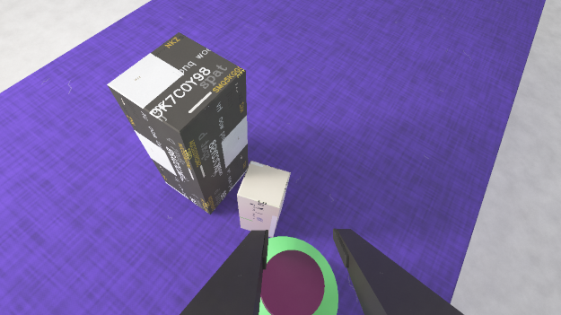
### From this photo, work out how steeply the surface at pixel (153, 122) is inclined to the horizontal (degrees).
90

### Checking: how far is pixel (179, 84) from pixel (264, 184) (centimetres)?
9.4

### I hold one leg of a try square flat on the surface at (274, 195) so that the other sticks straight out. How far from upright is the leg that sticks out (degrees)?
0

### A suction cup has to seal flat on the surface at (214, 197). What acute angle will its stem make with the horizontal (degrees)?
0

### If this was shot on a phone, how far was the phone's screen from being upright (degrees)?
62

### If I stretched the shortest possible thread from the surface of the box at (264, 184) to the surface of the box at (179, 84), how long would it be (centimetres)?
2.3

